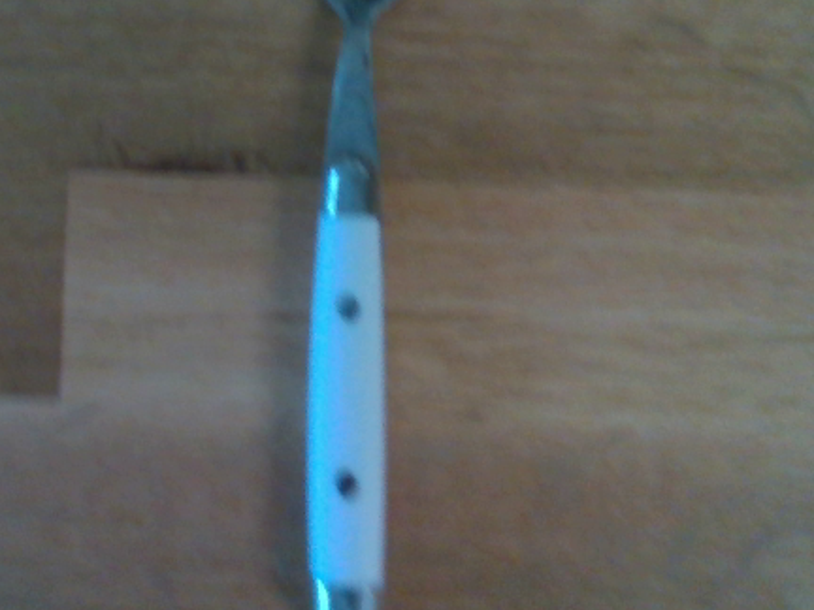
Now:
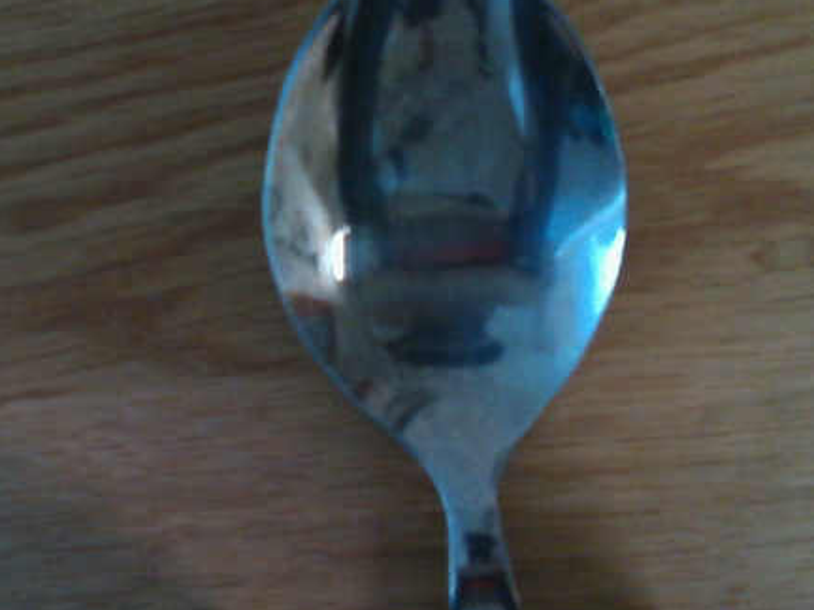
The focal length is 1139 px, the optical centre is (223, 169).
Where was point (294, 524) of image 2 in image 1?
[263, 42]
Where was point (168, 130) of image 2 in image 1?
out of view
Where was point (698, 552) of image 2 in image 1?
[477, 87]
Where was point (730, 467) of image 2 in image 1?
[502, 45]
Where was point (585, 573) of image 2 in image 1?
[413, 89]
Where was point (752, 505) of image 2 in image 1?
[511, 66]
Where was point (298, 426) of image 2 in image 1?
out of view
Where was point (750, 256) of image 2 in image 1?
out of view
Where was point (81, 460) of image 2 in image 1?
out of view
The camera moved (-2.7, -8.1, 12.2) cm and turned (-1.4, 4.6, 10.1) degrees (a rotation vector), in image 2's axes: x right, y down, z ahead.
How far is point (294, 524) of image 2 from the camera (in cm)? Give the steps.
Match in image 1: (263, 42)
Lens distortion: small
With the camera's turn undone = (263, 42) rotated by (1.4, -4.6, -10.1) degrees = (146, 17)
Shift in y = 17 - 524 = -507 px
Pixels from centre = 17 - 169 = -152 px
Depth = (focal length * move down - pixels from centre * move ahead) / shift = (1139 * (-8.1) - (-152) * 12.2) / (-507) = (-9225.9 - (-1854.4)) / (-507) = -7371.5 / (-507) = 14.5 cm
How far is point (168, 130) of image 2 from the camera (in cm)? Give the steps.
Match in image 1: out of view, so can't triangulate
Estimated depth ~ 14.9 cm
